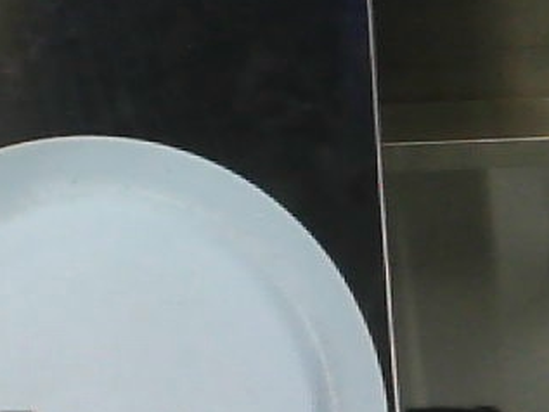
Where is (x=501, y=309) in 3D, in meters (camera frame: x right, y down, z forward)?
(0.270, 0.124, 1.067)

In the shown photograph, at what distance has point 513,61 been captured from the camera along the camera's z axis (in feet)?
2.55

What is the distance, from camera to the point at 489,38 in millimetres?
790

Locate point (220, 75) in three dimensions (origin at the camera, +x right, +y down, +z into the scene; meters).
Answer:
(-0.019, -0.046, 0.309)

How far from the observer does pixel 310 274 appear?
0.26 metres

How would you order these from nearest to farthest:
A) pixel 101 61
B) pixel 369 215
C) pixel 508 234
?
pixel 369 215
pixel 101 61
pixel 508 234

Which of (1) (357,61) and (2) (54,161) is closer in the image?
(2) (54,161)

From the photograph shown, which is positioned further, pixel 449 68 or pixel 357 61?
pixel 449 68

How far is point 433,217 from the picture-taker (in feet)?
3.69

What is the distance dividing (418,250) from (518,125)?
1.258 feet

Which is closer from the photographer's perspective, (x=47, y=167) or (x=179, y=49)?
(x=47, y=167)

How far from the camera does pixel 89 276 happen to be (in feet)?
0.90

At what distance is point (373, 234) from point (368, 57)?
67 mm

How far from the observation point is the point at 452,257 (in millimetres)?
1099

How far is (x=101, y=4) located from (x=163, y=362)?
140mm

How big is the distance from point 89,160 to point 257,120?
60 mm

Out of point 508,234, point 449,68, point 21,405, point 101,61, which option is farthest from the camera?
point 508,234

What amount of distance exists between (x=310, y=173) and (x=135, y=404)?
9.5 cm

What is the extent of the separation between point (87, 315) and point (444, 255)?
0.87 metres

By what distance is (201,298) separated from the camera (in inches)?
10.69

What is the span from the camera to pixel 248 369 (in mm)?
263

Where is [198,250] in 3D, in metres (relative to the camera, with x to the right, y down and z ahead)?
(-0.024, 0.014, 0.277)

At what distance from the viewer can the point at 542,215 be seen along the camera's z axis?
3.660 feet
